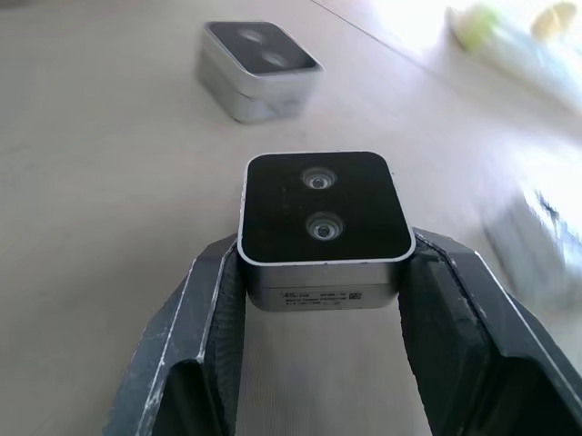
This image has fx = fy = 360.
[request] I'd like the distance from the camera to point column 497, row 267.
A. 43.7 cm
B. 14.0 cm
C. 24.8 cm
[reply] B
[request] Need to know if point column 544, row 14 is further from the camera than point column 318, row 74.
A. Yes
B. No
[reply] A
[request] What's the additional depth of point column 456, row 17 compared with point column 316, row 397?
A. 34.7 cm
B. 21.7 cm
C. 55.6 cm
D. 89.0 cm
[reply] B
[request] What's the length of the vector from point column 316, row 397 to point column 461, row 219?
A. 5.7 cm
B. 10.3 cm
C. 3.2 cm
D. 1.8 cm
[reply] B
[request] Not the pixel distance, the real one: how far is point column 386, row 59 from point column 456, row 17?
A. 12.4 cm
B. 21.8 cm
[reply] A
